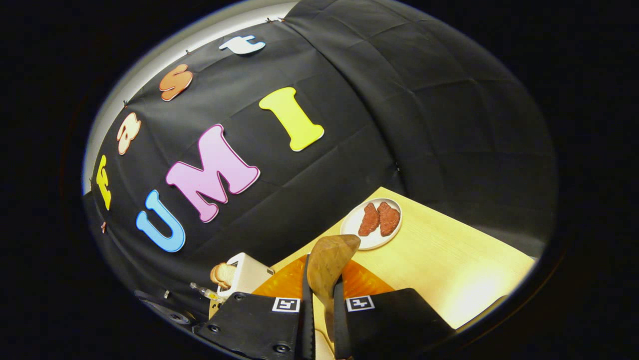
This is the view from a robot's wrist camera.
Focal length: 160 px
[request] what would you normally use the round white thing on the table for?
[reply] serving food
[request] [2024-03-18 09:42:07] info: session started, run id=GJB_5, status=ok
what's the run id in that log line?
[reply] the run id is GJB_5.
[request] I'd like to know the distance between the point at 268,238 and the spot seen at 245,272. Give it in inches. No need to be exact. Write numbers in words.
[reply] ten inches
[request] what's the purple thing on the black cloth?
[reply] it's a big letter m.
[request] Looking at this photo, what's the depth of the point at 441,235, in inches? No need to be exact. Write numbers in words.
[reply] eleven inches
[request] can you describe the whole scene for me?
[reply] a gripper is holding a brown wooden utensil over a light wooden table, with a plate of reddish-brown food further back. behind it hangs a black cloth with large colourful letters on it. the view is round, with black all around the edges.
